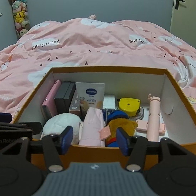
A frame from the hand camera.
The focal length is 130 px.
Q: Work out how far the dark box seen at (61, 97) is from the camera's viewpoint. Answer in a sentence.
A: Measured from the camera, the dark box seen at (61, 97) is 28.2 centimeters away.
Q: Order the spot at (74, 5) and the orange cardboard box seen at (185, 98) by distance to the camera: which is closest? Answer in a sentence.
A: Comparing the spot at (74, 5) and the orange cardboard box seen at (185, 98), the smaller distance from the camera belongs to the orange cardboard box seen at (185, 98).
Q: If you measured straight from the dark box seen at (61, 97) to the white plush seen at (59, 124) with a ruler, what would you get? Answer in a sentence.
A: The distance separating the dark box seen at (61, 97) and the white plush seen at (59, 124) is roughly 7.2 centimeters.
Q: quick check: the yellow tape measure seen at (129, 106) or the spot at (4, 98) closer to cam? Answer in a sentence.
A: From the camera's viewpoint, the closer of the yellow tape measure seen at (129, 106) and the spot at (4, 98) is the yellow tape measure seen at (129, 106).
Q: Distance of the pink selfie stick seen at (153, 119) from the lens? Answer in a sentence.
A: From the lens, the pink selfie stick seen at (153, 119) is about 27.7 centimeters away.
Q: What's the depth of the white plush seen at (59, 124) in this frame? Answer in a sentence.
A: The white plush seen at (59, 124) appears at a camera distance of 22.9 centimeters.
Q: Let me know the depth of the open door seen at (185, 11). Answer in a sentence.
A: The open door seen at (185, 11) appears at a camera distance of 140.9 centimeters.
